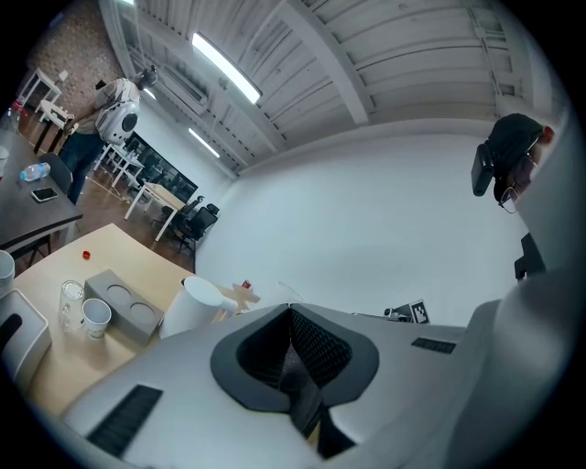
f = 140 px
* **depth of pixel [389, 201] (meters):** 0.71
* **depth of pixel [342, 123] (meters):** 1.47
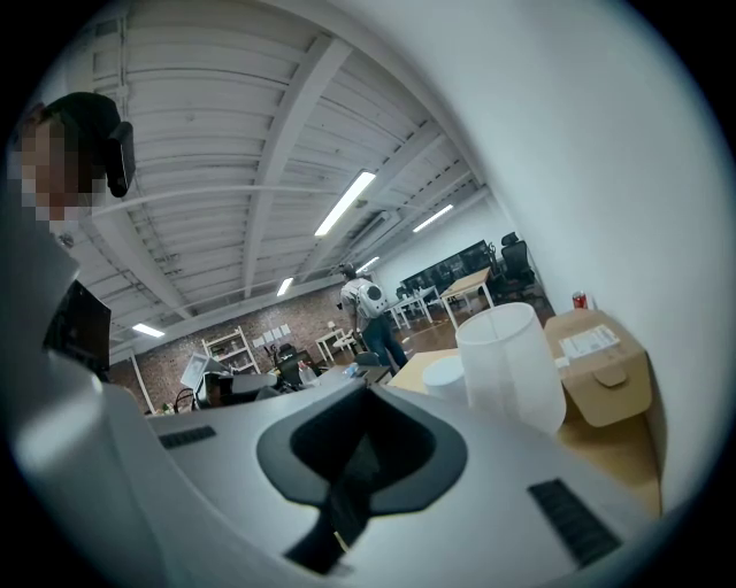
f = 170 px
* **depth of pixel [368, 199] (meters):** 2.24
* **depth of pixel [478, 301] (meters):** 3.59
